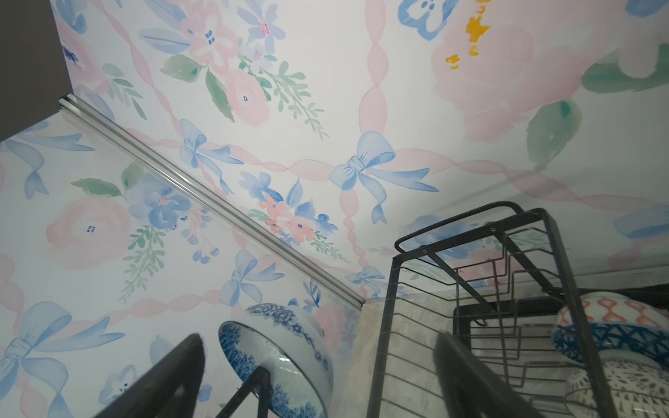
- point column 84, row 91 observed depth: 52.0 cm.
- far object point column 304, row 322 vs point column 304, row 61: Point column 304, row 61.
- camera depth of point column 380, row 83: 32.6 cm.
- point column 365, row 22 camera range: 28.3 cm.
